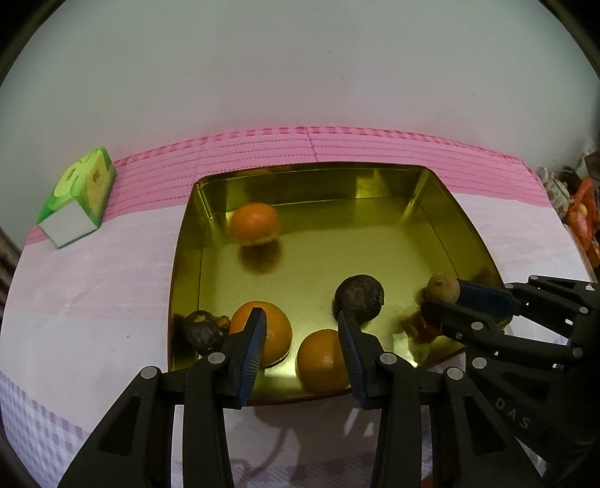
The depth of the spot at x=208, y=97 exceeds that of the spot at x=335, y=266 by 7.5 centimeters.
The spot at x=400, y=384 appears at a camera distance of 6.3 centimeters.
A string stretched from the spot at x=400, y=384 to the spot at x=208, y=97 would measure 38.7 centimeters.
In this image, the depth of the spot at x=296, y=323 is roughly 16.6 centimeters.
